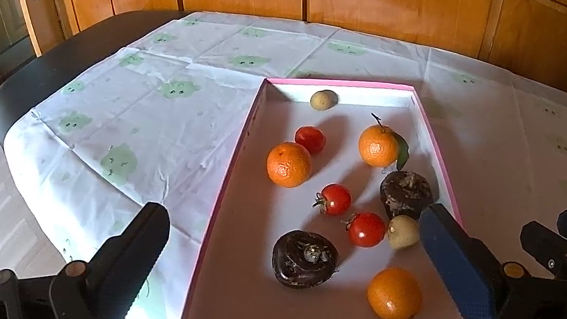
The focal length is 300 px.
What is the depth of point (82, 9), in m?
0.994
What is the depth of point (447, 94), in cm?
39.3
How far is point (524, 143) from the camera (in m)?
0.309
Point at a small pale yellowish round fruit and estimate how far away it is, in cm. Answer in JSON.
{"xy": [403, 235], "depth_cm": 20.1}
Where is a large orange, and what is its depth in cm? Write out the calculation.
Pixel: (378, 149)
Edge pixels: (371, 126), (385, 167)
Size in pixels = sqrt((385 - 371)^2 + (167 - 126)^2) = 43 px
Real size ≈ 4.1 cm
Depth = focal length * real size / size in pixels = 300 * 4.1 / 43 = 28.6 cm
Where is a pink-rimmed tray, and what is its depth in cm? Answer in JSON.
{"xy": [237, 308], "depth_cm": 17.5}
